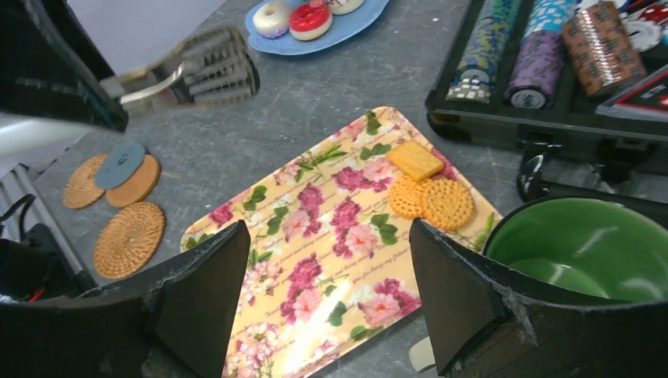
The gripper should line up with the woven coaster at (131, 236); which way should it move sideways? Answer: Left
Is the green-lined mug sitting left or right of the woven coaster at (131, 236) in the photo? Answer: Right
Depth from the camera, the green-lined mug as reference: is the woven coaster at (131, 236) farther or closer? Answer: Farther
